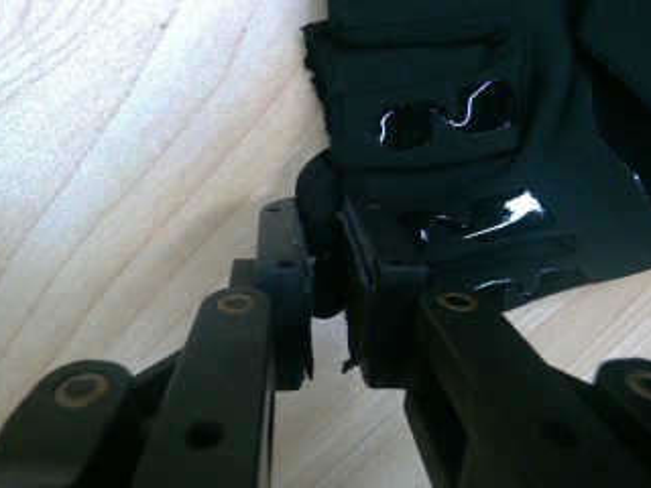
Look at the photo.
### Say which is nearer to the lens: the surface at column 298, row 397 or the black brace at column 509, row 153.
black brace at column 509, row 153

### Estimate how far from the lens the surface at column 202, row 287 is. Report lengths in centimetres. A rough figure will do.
11

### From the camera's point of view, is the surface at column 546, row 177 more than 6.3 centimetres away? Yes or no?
yes

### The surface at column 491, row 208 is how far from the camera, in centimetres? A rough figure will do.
9

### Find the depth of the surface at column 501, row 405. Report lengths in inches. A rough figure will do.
2

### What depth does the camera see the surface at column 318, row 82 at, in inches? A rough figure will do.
4

